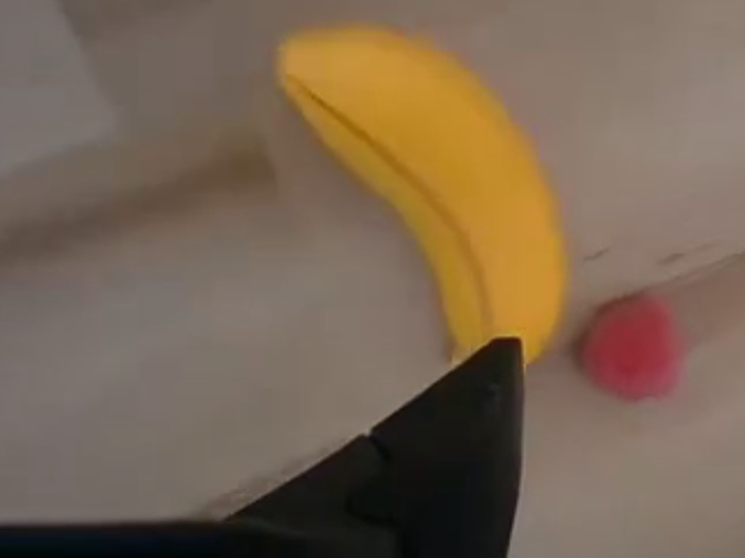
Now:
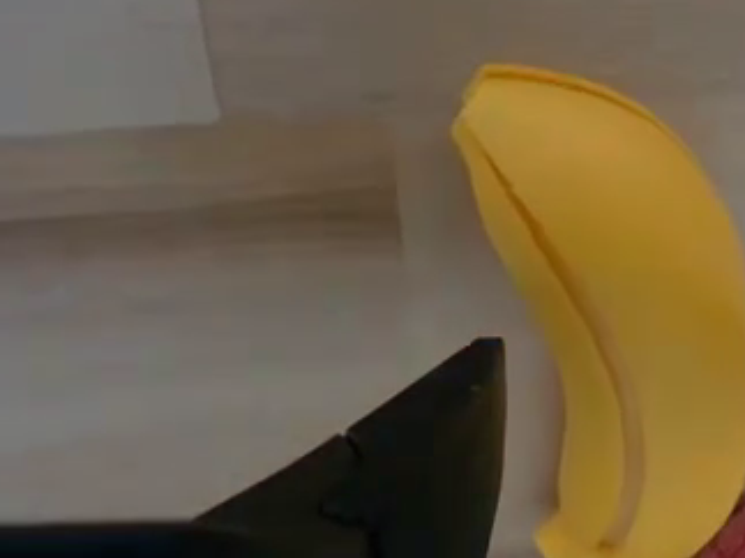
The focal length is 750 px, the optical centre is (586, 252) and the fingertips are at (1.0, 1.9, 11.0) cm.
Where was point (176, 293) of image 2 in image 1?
[130, 265]
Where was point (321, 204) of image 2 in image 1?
[214, 173]
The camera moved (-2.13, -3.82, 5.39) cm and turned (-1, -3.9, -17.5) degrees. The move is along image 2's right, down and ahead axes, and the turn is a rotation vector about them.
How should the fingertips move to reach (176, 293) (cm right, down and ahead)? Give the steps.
Same point in image 1: (130, 265)
Lens distortion: small
Without the rotation = (130, 265) rotated by (1, 3.9, 17.5) degrees = (214, 127)
Shift in y = 127 - 293 = -166 px
Pixels from centre = 127 - 252 = -125 px
Depth = (focal length * move down - pixels from centre * move ahead) / shift = (750 * (-3.82) - (-125) * 5.39) / (-166) = (-2865 - (-673.75)) / (-166) = -2191.25 / (-166) = 13.2 cm
Right of the camera = (x - centre x) * depth / focal length = (176 - 586) * 13.2 / 750 = -7.2 cm
Down from the camera = (y - centre y) * depth / focal length = (293 - 252) * 13.2 / 750 = 0.7 cm
Offset = (right, down, depth) - fingertips = (-7.2, 0.7, 13.2) - (1.0, 1.9, 11.0) = (-8.2, -1.2, 2.2) cm
Between the fingers? no
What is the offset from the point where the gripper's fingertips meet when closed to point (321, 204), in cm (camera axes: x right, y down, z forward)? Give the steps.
Same point in image 1: (214, 173)
Lens distortion: small
Without the rotation = (214, 173) rotated by (1, 3.9, 17.5) degrees = (315, 65)
Shift in y = 65 - 204 = -139 px
Pixels from centre = 65 - 252 = -187 px
Depth = (focal length * move down - pixels from centre * move ahead) / shift = (750 * (-3.82) - (-187) * 5.39) / (-139) = (-2865 - (-1007.93)) / (-139) = -1857.07 / (-139) = 13.4 cm
Right of the camera = (x - centre x) * depth / focal length = (321 - 586) * 13.4 / 750 = -4.7 cm
Down from the camera = (y - centre y) * depth / focal length = (204 - 252) * 13.4 / 750 = -0.9 cm
Offset = (right, down, depth) - fingertips = (-4.7, -0.9, 13.4) - (1.0, 1.9, 11.0) = (-5.7, -2.8, 2.4) cm
Between the fingers? no
